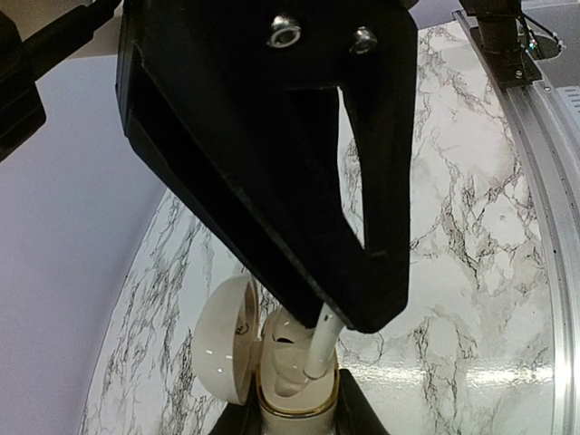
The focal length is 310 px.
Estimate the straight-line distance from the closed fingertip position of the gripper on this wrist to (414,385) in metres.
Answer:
0.178

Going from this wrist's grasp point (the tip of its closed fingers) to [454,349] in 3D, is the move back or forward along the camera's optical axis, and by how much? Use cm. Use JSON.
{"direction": "forward", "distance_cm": 12.2}

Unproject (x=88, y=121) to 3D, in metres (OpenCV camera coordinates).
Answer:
(-0.476, -0.233, 0.566)

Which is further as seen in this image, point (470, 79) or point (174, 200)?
point (174, 200)

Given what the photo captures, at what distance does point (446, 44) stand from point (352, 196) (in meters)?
0.349

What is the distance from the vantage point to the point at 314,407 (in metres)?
0.068

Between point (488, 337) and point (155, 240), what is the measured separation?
1.951ft

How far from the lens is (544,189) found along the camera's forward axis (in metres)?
0.235

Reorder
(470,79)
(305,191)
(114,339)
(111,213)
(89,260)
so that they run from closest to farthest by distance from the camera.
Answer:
(305,191) < (470,79) < (114,339) < (89,260) < (111,213)

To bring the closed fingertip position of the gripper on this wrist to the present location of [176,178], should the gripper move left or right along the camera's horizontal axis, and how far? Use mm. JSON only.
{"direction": "left", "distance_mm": 31}

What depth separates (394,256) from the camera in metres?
0.065

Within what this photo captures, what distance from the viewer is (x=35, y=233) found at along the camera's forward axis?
1.491 feet

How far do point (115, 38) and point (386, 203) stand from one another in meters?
0.082

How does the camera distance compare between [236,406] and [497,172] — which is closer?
[236,406]

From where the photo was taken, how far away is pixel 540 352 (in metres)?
0.172

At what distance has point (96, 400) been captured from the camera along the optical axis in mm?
429

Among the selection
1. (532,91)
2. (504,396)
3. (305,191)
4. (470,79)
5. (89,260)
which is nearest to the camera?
(305,191)

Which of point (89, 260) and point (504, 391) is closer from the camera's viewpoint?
point (504, 391)

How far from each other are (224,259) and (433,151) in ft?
1.043

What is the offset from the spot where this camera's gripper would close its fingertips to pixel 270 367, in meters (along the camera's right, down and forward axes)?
(-0.008, -0.014, -0.015)

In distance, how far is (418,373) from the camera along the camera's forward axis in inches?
8.72

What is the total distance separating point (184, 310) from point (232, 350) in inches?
15.81

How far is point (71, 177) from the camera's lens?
52.9 cm

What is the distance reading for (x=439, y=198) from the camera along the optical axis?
0.981ft

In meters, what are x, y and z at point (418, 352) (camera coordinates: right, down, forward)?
(0.105, 0.110, 0.231)

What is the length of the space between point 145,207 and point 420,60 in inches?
26.54

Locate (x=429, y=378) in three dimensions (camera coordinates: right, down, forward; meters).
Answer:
(0.110, 0.128, 0.214)
